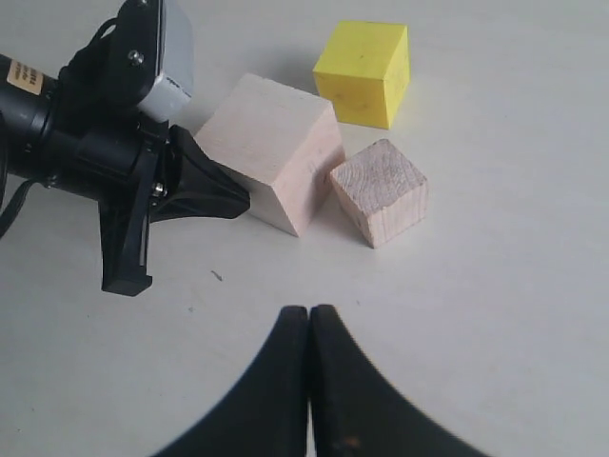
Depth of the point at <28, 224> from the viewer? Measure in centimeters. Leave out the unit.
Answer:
45.4
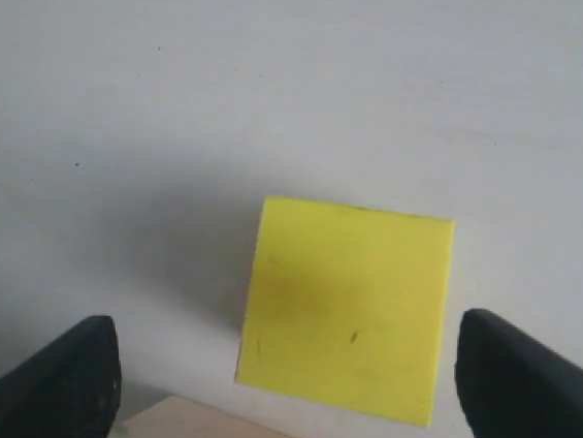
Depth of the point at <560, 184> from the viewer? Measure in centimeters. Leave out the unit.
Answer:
20.3
